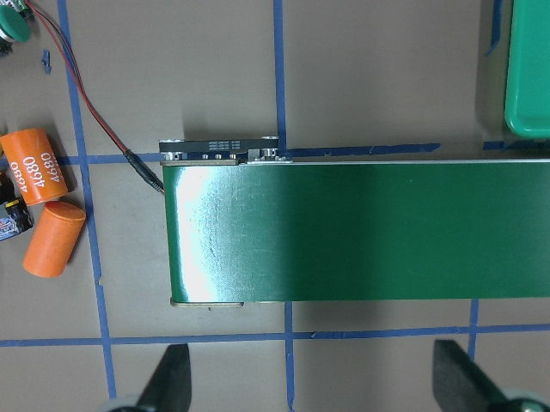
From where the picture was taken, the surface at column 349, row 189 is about 41 cm away.
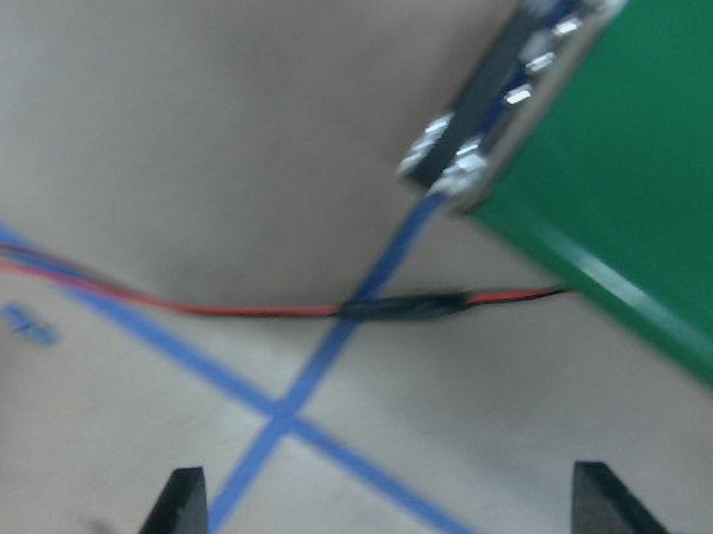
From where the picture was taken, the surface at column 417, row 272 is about 27 cm away.
